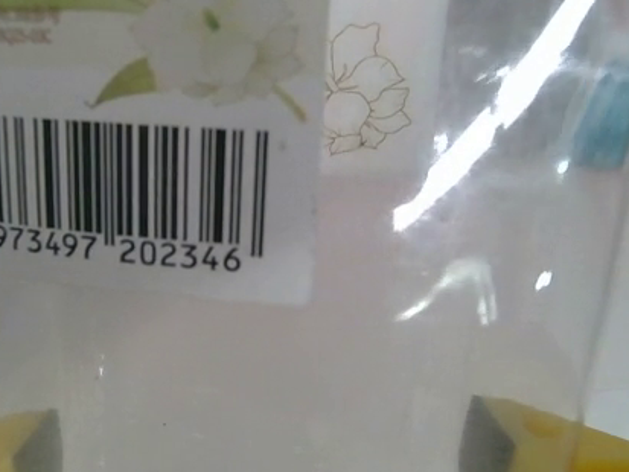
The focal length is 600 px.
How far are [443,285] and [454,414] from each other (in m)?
0.049

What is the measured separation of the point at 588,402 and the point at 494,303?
4.9 cm

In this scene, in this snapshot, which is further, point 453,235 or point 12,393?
point 453,235

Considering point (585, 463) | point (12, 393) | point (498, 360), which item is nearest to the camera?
point (585, 463)

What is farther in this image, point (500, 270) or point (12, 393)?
point (500, 270)

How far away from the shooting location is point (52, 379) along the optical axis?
0.216 metres

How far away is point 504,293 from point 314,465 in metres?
0.100

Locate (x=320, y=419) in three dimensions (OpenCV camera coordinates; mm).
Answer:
(2, 68, 227)

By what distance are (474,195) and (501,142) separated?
0.080ft

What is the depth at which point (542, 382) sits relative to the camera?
244mm

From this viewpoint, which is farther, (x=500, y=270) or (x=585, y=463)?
(x=500, y=270)

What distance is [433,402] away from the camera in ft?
0.773

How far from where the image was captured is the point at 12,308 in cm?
21.9

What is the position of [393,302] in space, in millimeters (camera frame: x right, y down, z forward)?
(30, 26, 240)

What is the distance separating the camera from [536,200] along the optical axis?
0.251 m

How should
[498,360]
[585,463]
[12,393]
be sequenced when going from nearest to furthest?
[585,463] < [12,393] < [498,360]

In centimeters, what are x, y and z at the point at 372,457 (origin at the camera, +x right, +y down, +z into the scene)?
(2.1, 8.2, 22.7)

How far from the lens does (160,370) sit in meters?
0.223

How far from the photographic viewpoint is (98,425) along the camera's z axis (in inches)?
8.51

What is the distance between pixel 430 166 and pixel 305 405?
0.106 m

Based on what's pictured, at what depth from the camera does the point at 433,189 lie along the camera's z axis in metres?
0.248

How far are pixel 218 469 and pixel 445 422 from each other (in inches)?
3.42

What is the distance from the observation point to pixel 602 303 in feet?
0.823
